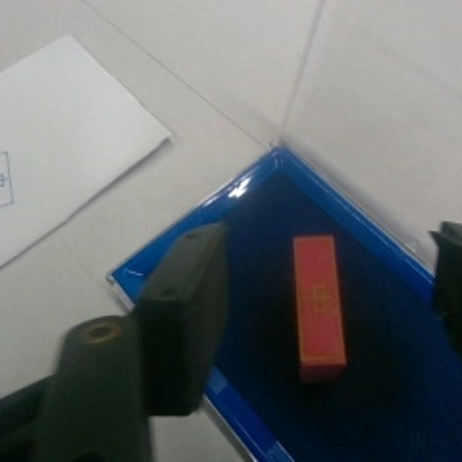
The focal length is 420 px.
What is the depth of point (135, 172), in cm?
18.7
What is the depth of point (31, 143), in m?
0.19
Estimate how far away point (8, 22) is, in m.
0.23
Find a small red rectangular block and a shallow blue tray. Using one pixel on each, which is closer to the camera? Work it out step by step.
Small red rectangular block: pixel (320, 341), depth ~ 10.3 cm
Shallow blue tray: pixel (407, 409), depth ~ 12.8 cm
Comparison: 10.3 < 12.8
Closer: small red rectangular block
